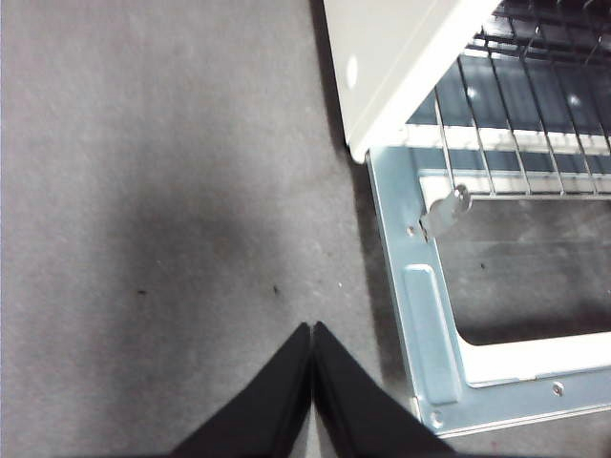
What's the spatial distance between the spot at (130, 395) and the grey table seen at (144, 239)? Answer in a sentence.
The distance is about 84 mm.
What's the spatial distance between the spot at (204, 331) and the spot at (322, 417)? Answer in a sentence.
The distance is about 155 mm.
What's the spatial distance between the spot at (218, 136) and the spot at (124, 435)? Answer in a sentence.
The distance is about 182 mm.
